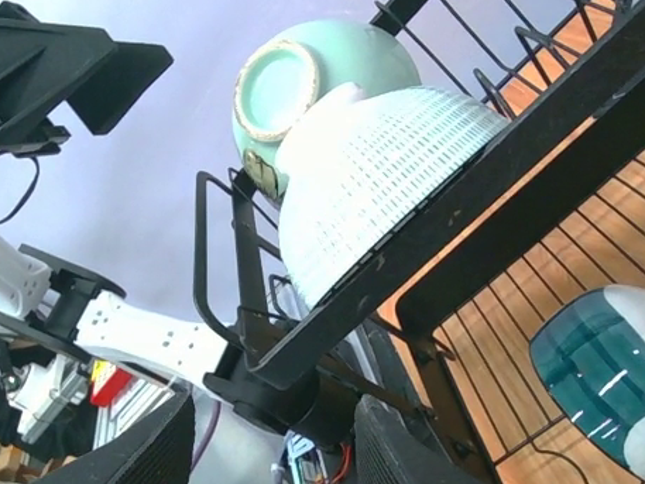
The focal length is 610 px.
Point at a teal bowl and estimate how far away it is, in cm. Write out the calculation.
Pixel: (330, 52)
Edge pixels: (239, 149), (382, 29)
Span in pixels = sqrt((382 - 239)^2 + (149 - 29)^2) = 187 px
Real span: about 10.0 cm
Depth = focal length * real span / span in pixels = 610 * 10.0 / 187 = 32.6 cm
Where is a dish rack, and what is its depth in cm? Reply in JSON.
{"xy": [551, 222], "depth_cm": 49.0}
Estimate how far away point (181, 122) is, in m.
0.709
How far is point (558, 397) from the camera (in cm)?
30.0
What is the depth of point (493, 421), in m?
0.466
